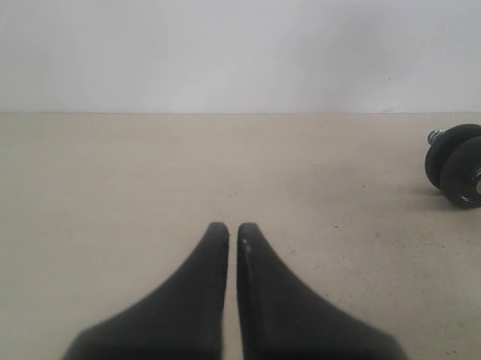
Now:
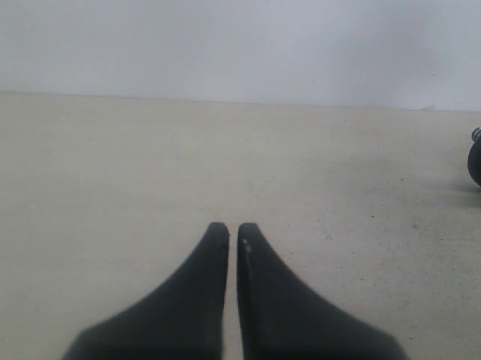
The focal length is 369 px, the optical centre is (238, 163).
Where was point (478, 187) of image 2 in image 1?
[436, 190]
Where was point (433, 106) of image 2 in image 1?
[391, 111]
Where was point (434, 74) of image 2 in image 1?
[390, 79]
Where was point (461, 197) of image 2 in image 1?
[420, 201]
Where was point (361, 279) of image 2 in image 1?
[327, 293]
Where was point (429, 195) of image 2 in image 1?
[390, 201]
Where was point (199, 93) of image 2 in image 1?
[159, 106]
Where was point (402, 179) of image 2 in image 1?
[364, 186]
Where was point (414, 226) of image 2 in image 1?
[377, 233]
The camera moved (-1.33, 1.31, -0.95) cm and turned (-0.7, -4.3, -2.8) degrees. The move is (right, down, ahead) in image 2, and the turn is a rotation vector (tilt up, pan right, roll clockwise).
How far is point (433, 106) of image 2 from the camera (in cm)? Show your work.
Match in image 1: (391, 111)
Lens distortion: small
Without the rotation = (391, 111) rotated by (0.7, 4.3, 2.8) degrees = (427, 113)
Shift in y = 113 − 106 = 7 px, too small to triangulate
Depth ≈ 69.4 cm
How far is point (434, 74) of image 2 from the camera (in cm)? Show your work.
Match in image 1: (390, 79)
Lens distortion: small
Without the rotation = (390, 79) rotated by (0.7, 4.3, 2.8) degrees = (428, 80)
Shift in x = 428 − 434 = -6 px, too small to triangulate
Depth ≈ 65.4 cm
